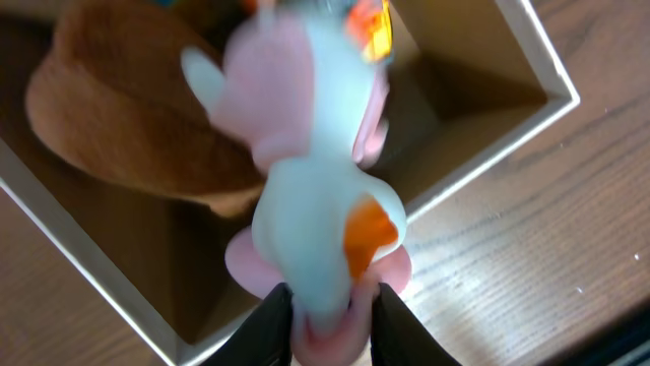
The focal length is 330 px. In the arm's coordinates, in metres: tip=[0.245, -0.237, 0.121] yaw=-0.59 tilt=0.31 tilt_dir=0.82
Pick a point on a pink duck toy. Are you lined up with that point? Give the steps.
Pink duck toy: pixel (295, 98)
Spot straight below the gripper: (324, 300)
Gap right in the picture ≈ -0.009 m
Gap up in the picture ≈ 0.058 m
Picture right, in the arm's axes = (cos(yaw), sin(yaw)) = (cos(-0.59), sin(-0.59)) = (0.831, -0.556)
Picture up, in the arm's axes = (-sin(yaw), cos(yaw)) = (0.556, 0.831)
Move = gap right × picture right + gap up × picture up = -0.009 × (0.831, -0.556) + 0.058 × (0.556, 0.831) = (0.025, 0.053) m
New position = tip + move = (0.245, -0.237) + (0.025, 0.053) = (0.270, -0.184) m
Distance to move = √(0.025² + 0.053²) = 0.059 m
Lined up (within 0.02 m)? 0.059 ≥ 0.02, so no
